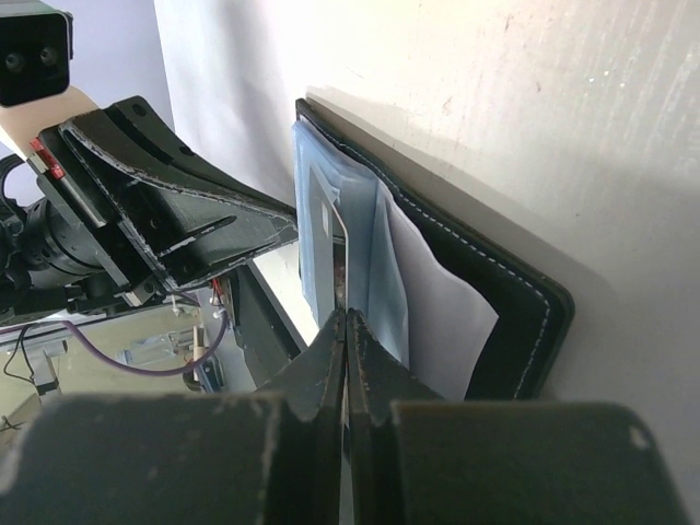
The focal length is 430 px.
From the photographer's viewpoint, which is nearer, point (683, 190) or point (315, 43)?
point (683, 190)

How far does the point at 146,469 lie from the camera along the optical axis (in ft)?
0.099

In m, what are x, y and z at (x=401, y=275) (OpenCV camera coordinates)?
(0.017, 0.002, 0.142)

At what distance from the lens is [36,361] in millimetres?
751

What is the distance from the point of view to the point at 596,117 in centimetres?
8.2

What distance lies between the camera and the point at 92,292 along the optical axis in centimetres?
42.0

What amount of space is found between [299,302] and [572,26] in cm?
22.4

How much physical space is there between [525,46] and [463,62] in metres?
0.020

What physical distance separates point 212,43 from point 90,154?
6.72 inches

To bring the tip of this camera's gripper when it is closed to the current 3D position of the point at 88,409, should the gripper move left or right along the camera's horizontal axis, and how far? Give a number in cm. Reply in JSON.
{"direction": "left", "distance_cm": 1.9}

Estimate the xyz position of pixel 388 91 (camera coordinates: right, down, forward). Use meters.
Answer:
(0.012, -0.058, 0.140)

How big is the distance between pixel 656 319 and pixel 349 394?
60mm

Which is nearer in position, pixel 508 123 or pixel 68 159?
pixel 508 123

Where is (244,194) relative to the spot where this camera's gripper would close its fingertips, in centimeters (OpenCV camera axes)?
(-5.4, -5.6, 7.3)

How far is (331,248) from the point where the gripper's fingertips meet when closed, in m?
0.028

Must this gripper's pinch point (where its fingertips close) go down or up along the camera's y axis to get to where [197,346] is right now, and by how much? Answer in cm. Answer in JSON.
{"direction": "down", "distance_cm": 13.1}

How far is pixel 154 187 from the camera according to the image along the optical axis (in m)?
0.222

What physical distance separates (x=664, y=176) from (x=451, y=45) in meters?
0.063

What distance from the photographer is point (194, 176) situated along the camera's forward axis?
223mm

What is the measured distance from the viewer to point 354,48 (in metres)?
0.153

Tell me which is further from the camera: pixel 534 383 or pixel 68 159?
pixel 68 159

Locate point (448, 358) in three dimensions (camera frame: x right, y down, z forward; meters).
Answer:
(0.030, 0.028, 0.132)

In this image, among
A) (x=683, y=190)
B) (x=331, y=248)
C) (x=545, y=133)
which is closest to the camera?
(x=683, y=190)

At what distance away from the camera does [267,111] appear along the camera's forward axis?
0.823 ft

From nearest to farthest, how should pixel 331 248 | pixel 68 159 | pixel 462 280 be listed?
pixel 462 280, pixel 331 248, pixel 68 159

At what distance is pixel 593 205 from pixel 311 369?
68 mm

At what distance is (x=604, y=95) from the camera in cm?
8.0
